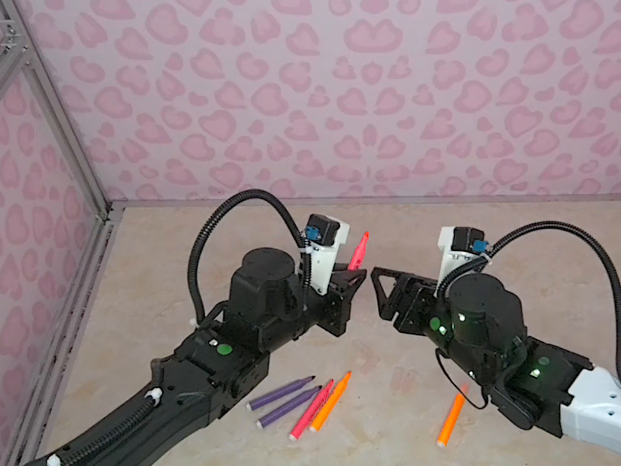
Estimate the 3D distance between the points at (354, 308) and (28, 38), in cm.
73.1
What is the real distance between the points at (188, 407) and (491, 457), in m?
0.55
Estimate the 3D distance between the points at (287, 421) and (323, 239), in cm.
39.4
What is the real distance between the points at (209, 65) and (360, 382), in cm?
62.5
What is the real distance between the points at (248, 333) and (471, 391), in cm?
49.4
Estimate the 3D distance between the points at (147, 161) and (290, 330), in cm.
70.0
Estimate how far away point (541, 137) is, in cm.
114.9
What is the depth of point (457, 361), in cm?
63.1
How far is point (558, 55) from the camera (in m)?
1.01
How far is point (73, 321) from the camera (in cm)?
107.5
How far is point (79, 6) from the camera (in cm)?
92.9
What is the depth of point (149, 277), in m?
1.12
